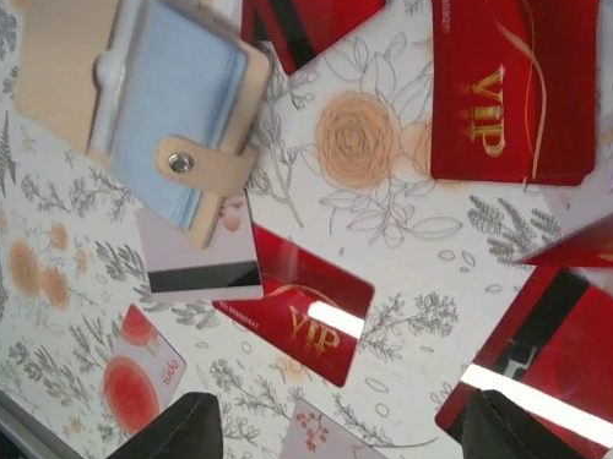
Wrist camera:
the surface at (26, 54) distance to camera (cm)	30.6
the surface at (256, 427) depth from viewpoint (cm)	27.5
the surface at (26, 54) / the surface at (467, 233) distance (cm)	26.6
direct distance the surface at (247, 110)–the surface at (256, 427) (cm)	16.1
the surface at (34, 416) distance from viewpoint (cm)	41.8
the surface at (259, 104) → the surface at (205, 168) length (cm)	3.9
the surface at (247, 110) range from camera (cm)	24.1
